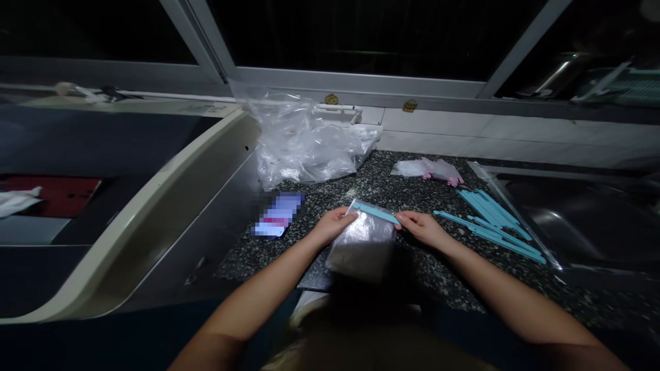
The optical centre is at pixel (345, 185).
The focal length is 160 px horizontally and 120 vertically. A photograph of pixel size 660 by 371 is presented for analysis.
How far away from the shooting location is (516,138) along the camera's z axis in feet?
1.796

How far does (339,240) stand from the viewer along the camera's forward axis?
0.318m

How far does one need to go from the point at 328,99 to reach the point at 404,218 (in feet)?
1.669

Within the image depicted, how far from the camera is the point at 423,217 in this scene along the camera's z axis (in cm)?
30.0

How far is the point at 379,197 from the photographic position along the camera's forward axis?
0.469 meters

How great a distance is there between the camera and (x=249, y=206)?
441mm

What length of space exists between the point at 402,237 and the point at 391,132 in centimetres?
47.1

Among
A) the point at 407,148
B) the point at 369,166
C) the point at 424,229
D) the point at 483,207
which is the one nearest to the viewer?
the point at 424,229

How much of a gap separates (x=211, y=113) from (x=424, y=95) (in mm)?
569

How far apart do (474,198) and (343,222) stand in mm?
412

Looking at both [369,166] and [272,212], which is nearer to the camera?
[272,212]

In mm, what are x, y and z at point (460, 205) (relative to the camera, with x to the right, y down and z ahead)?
(323, 76, 457)

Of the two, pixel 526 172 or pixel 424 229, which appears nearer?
pixel 424 229

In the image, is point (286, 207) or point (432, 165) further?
point (432, 165)

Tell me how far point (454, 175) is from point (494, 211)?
0.550 ft

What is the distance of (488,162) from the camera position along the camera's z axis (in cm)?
63.8

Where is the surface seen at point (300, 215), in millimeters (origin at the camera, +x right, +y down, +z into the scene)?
(-116, 103, 418)

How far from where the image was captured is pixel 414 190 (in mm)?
496

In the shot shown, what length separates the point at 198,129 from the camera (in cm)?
33.4

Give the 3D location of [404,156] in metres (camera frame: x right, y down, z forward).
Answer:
(0.230, -0.151, 0.633)

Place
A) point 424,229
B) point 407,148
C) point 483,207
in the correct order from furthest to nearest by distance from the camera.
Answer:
1. point 407,148
2. point 483,207
3. point 424,229

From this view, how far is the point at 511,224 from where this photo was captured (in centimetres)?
40.4

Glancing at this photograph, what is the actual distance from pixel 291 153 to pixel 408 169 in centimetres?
38.3
